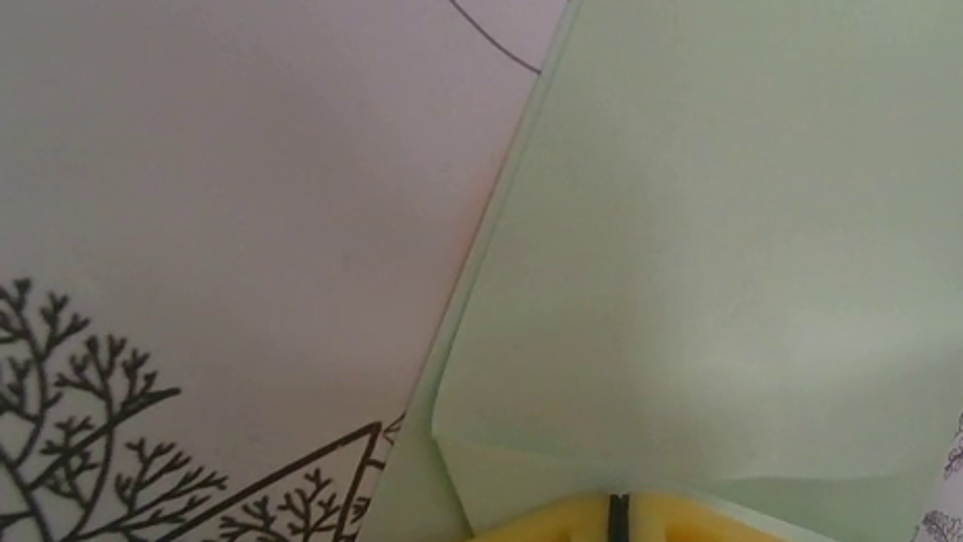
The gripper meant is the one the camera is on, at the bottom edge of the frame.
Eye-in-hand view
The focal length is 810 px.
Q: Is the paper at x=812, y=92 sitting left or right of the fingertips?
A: Right.
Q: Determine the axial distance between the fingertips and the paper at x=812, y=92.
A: 2.5 centimetres.
